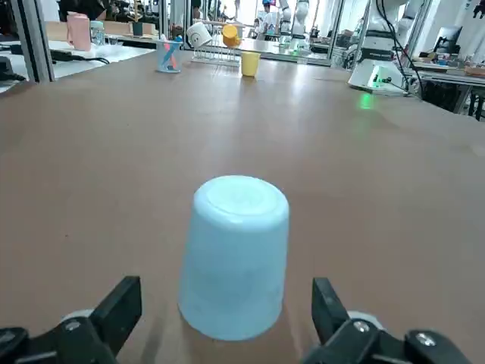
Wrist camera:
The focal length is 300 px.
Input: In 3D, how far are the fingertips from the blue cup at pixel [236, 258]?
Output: 0.014 m
